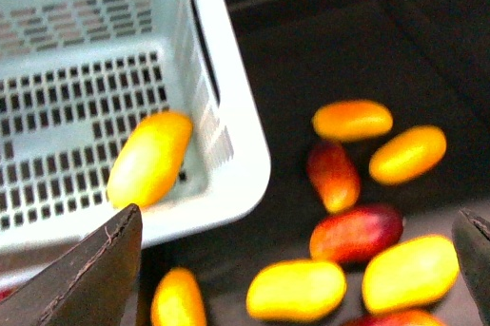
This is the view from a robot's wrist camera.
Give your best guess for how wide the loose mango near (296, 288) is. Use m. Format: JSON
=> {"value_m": 0.064}
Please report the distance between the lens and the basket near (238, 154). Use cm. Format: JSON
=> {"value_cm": 26.1}
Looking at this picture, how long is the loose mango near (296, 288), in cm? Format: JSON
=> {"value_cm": 10.7}
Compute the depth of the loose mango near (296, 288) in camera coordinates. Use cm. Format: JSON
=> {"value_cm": 40.1}
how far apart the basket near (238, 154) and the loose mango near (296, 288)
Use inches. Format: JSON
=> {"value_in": 8.3}
